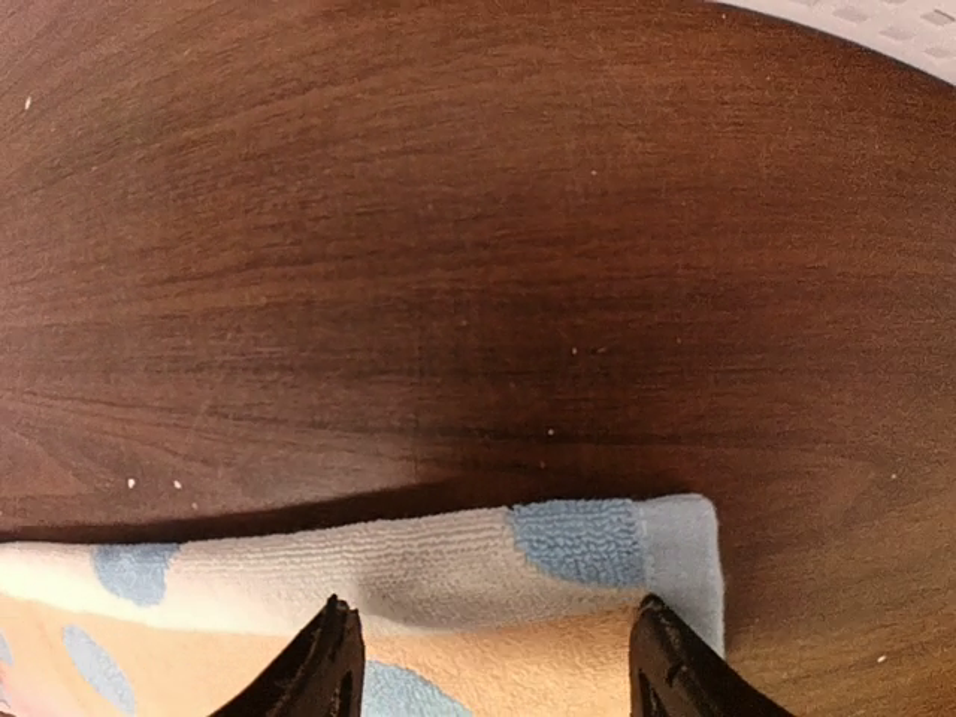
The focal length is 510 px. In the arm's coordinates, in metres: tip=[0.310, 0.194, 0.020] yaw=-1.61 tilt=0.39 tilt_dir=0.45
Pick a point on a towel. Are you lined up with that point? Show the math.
Towel: pixel (496, 611)
Spot straight below the gripper: (499, 609)
Gap right in the image ≈ -0.001 m
Gap up in the image ≈ -0.001 m
Image right, in the arm's axes = (cos(yaw), sin(yaw)) = (cos(-1.61), sin(-1.61)) = (-0.039, -0.999)
Image up, in the arm's axes = (-sin(yaw), cos(yaw)) = (0.999, -0.039)
Move = gap right × image right + gap up × image up = -0.001 × (-0.039, -0.999) + (-0.001) × (0.999, -0.039) = (-0.001, 0.001) m
New position = tip + move = (0.310, 0.194) + (-0.001, 0.001) = (0.309, 0.195) m
Distance to move = √((-0.001)² + 0.001²) = 0.001 m
Lined up (within 0.02 m)? 0.001 < 0.02, so yes
